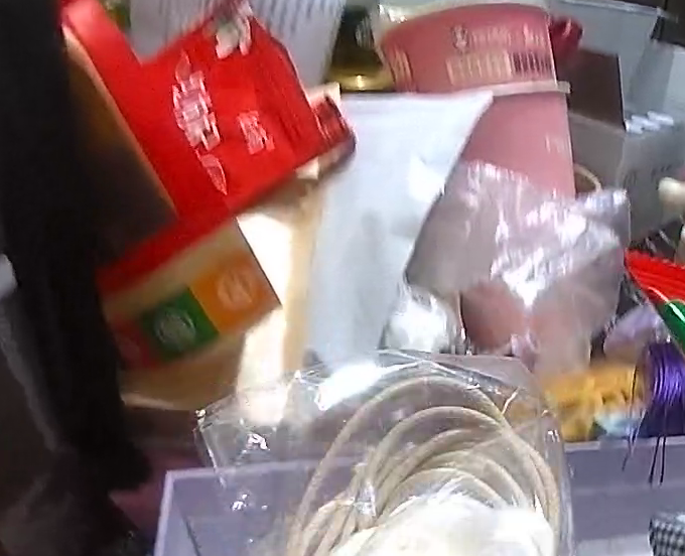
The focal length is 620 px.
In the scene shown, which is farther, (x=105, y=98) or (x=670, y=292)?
(x=105, y=98)

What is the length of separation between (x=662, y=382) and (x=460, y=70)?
0.156 m

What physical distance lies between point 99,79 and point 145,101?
0.015 metres

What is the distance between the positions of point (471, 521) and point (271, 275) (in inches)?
6.08

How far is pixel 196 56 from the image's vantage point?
1.068 feet

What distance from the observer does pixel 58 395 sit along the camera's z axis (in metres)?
0.175

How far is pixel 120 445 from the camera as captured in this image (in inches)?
7.89

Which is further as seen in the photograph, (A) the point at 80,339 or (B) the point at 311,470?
(A) the point at 80,339

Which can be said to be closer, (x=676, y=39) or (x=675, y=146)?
(x=675, y=146)

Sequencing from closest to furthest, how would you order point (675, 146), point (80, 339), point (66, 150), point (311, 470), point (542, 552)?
1. point (542, 552)
2. point (311, 470)
3. point (66, 150)
4. point (80, 339)
5. point (675, 146)

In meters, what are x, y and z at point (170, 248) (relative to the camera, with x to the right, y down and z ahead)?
(-0.049, -0.010, 0.176)

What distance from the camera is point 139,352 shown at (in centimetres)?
18.9

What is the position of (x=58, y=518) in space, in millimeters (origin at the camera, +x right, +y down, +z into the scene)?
(-96, 73, 178)

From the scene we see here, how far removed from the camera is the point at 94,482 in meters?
0.194

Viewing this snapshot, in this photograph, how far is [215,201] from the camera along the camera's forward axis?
0.179 meters

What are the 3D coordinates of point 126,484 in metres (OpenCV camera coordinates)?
(-0.080, 0.071, 0.206)

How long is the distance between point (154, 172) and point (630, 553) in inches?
8.75

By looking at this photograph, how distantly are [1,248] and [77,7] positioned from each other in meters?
0.069

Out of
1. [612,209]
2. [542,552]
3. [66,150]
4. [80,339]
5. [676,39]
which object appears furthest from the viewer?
[676,39]

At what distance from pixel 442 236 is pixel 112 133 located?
12.1cm

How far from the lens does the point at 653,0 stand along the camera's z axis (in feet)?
8.506

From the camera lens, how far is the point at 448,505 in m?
0.107

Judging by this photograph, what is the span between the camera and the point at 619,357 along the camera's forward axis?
0.253 m
